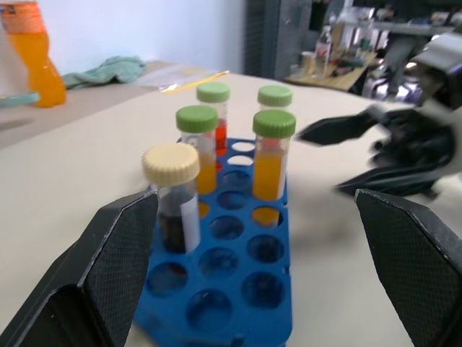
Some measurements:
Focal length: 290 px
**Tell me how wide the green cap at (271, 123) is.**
roughly 0.032 meters

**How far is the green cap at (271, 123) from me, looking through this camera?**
roughly 0.215 meters

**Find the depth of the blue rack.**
roughly 0.178 meters

